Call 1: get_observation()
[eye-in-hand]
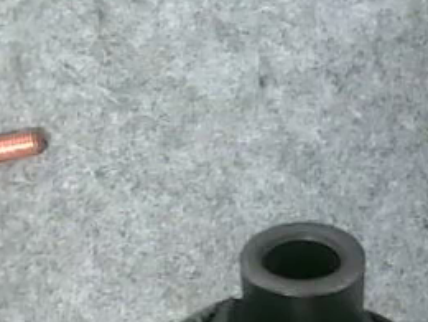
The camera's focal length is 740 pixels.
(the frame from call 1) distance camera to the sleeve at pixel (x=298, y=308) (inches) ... 4.4
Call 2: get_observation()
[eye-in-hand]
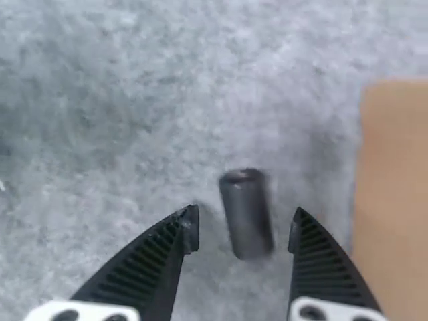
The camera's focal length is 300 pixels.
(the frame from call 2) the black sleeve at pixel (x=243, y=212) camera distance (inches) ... 4.8
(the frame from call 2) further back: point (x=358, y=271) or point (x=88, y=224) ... point (x=88, y=224)
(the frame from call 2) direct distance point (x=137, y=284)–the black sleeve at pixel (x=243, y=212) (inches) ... 2.0
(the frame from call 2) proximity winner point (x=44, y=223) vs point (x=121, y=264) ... point (x=121, y=264)
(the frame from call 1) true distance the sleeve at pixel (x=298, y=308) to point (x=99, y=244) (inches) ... 7.2
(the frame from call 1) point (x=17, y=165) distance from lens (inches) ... 11.9
